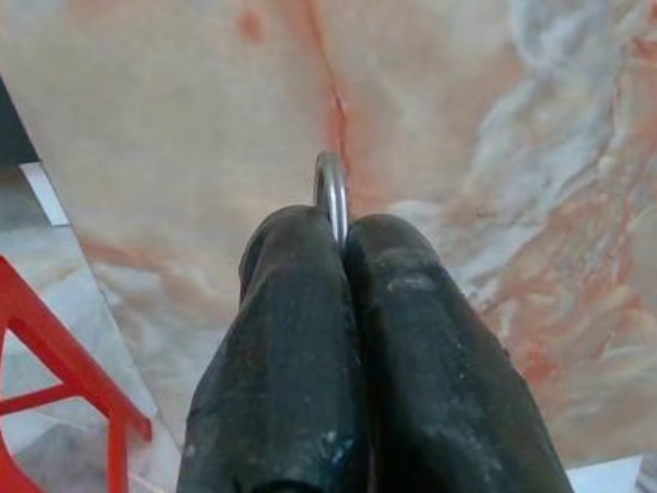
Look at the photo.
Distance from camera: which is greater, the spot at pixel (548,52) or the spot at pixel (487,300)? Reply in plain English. I'd go with the spot at pixel (487,300).
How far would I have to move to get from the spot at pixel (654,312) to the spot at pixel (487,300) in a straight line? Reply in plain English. Straight line: 4.8 in.
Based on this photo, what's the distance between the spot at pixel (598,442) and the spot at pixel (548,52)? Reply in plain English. The distance is about 13.4 in.
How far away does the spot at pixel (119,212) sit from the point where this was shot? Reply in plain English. Its depth is about 11.2 in.
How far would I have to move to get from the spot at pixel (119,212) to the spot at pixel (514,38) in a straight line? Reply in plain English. It comes to 7.4 in.
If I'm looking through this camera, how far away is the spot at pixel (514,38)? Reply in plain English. Maybe 10.5 in.
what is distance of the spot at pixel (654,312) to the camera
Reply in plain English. Its depth is about 15.8 in.
